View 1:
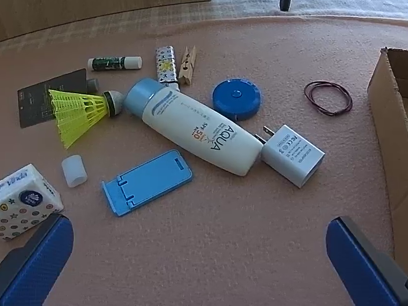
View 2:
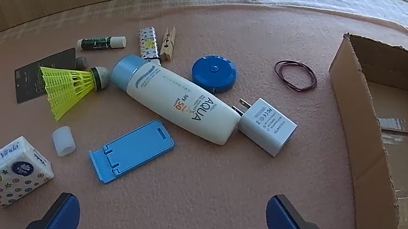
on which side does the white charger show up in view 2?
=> right
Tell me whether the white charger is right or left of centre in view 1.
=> right
